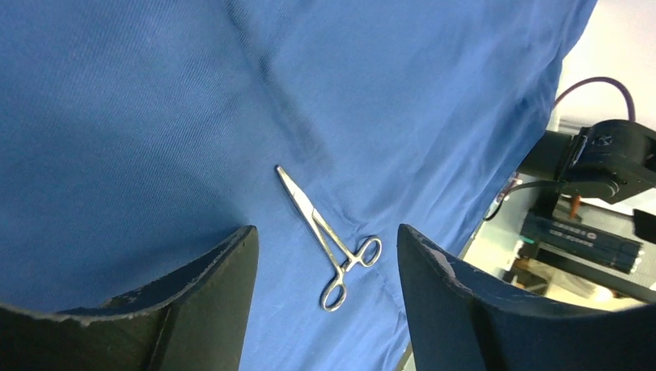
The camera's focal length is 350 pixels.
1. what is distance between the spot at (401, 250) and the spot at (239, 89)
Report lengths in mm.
roughly 88 mm
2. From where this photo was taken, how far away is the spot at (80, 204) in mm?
roughly 100 mm
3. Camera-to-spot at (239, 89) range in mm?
roughly 127 mm
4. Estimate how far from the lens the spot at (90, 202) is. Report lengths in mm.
roughly 102 mm
